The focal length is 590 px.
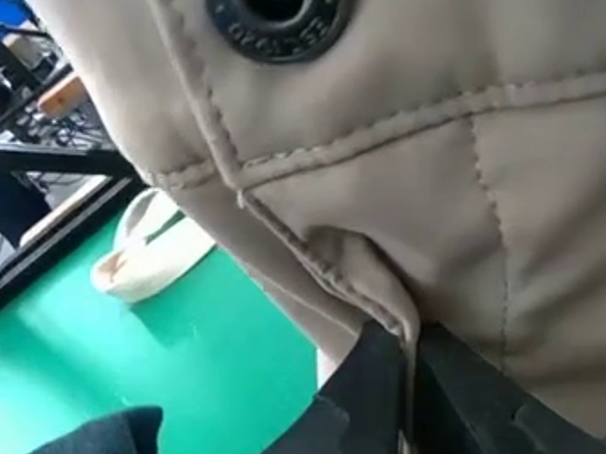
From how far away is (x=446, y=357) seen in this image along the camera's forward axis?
0.084 meters

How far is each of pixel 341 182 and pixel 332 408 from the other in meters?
0.038

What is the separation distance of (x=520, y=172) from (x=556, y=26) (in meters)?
0.022

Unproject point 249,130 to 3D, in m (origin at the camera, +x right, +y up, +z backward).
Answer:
(-0.008, 0.015, -0.094)

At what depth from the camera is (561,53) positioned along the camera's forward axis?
0.084 meters

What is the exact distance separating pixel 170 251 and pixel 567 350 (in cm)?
34.8

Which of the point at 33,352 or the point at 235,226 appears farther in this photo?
the point at 33,352

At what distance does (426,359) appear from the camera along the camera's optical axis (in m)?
0.087

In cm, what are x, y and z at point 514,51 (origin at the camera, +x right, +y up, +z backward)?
(3.1, 2.6, -8.5)

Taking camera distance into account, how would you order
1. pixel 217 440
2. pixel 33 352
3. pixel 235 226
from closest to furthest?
1. pixel 235 226
2. pixel 217 440
3. pixel 33 352

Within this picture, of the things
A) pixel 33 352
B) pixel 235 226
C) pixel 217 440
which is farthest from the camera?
pixel 33 352

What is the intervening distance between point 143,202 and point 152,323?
0.146m

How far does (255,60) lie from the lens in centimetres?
8.9

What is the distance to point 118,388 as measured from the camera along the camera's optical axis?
1.192 ft

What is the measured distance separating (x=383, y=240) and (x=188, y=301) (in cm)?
30.4

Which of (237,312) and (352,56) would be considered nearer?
(352,56)

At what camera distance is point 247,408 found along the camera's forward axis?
0.274m

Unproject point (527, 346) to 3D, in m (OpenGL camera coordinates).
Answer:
(0.042, -0.022, -0.105)

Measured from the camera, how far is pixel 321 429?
2.50 inches

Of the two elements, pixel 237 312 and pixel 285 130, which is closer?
pixel 285 130

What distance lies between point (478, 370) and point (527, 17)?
0.167 feet

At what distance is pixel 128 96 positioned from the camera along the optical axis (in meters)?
0.098

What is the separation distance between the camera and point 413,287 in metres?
0.103
